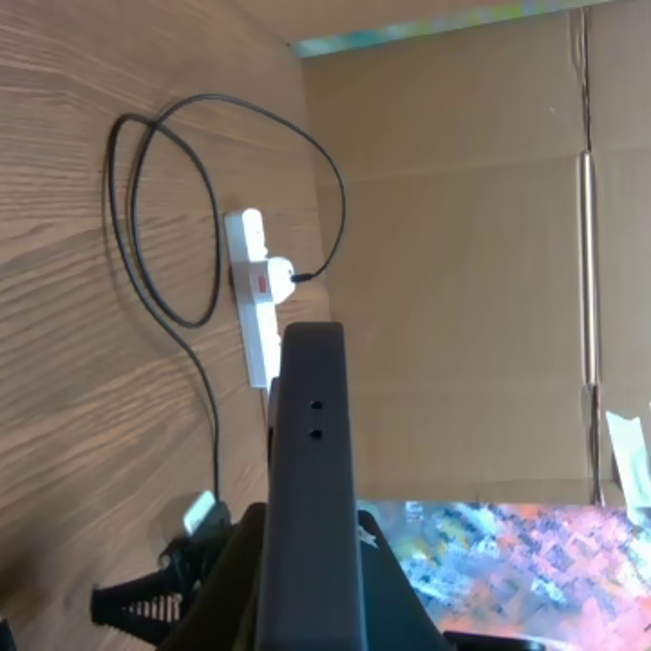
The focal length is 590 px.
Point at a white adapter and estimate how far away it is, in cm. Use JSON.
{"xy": [264, 273], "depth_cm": 64.0}
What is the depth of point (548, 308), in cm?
96.3
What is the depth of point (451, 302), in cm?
100.4
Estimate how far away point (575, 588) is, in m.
1.050
